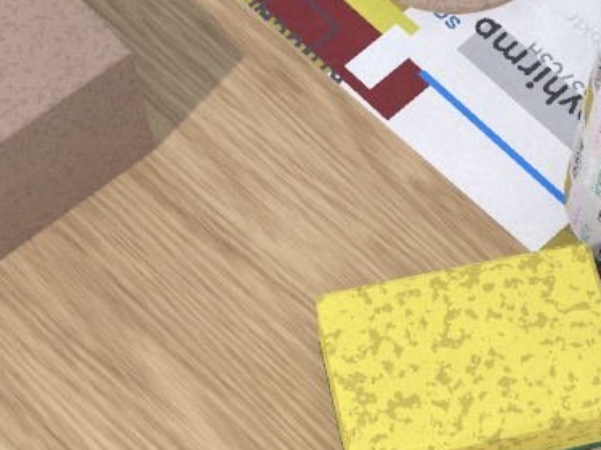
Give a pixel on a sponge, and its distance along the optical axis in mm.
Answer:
(473, 369), 515 mm

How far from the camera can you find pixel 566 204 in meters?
0.570

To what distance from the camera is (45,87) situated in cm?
52.9

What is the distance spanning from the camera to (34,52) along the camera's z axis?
0.535m

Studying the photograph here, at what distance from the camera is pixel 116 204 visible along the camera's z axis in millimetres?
586

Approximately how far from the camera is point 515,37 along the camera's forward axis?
611mm

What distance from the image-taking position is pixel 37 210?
569 millimetres
